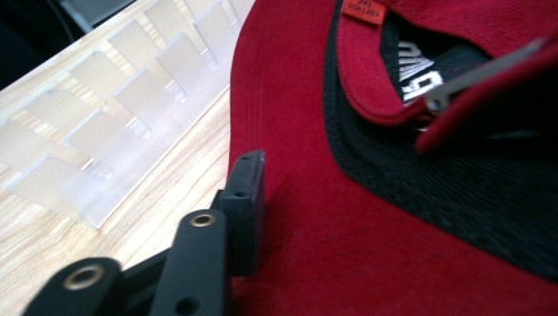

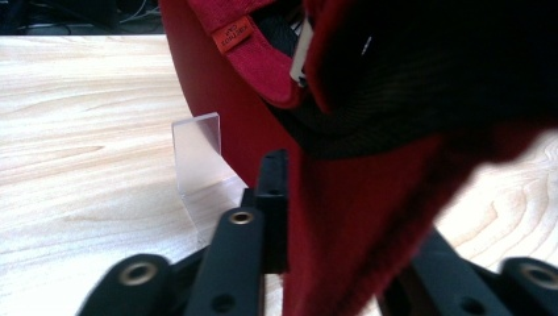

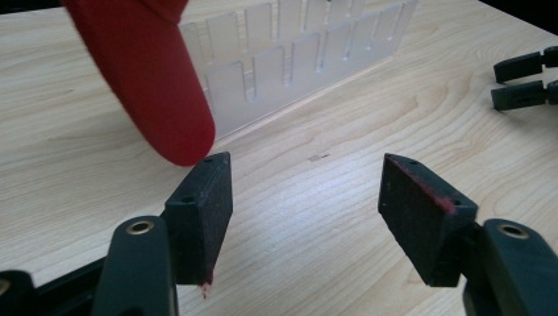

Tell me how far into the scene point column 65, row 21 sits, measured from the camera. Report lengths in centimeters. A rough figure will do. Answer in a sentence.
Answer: From the lens, point column 65, row 21 is about 39 centimetres away.
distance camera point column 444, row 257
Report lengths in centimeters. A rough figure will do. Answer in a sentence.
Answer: The depth at point column 444, row 257 is 8 centimetres.
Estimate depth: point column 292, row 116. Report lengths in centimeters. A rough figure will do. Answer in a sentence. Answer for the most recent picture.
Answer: From where the picture was taken, point column 292, row 116 is about 31 centimetres away.
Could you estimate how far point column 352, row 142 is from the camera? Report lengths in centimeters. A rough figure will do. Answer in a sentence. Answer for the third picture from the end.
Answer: Point column 352, row 142 is at a depth of 12 centimetres.
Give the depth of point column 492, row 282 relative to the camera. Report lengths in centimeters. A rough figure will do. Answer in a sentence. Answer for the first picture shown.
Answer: Seen from the camera, point column 492, row 282 lies at a depth of 7 centimetres.
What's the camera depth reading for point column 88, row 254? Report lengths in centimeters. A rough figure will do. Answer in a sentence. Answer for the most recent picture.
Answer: The camera is separated from point column 88, row 254 by 19 centimetres.
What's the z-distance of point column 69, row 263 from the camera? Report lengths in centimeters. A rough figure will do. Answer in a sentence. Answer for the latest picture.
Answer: The distance between the lens and point column 69, row 263 is 18 centimetres.
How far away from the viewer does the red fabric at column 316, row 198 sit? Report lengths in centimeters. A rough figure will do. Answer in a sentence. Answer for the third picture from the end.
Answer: The red fabric at column 316, row 198 appears at a camera distance of 11 centimetres.
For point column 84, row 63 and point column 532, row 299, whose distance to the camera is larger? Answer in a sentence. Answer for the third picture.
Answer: Of the two, point column 84, row 63 and point column 532, row 299, the farther is point column 84, row 63.
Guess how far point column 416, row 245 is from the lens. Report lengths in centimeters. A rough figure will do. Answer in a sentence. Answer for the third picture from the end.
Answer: The image puts point column 416, row 245 at a depth of 8 centimetres.
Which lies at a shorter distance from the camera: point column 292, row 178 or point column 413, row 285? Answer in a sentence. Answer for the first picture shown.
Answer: From the camera's viewpoint, the closer of point column 292, row 178 and point column 413, row 285 is point column 413, row 285.
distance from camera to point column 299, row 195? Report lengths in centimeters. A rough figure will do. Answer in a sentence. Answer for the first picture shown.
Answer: The depth of point column 299, row 195 is 12 centimetres.
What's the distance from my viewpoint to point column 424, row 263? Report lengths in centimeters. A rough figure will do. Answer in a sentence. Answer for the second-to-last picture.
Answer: Looking through the camera, point column 424, row 263 is about 6 centimetres away.
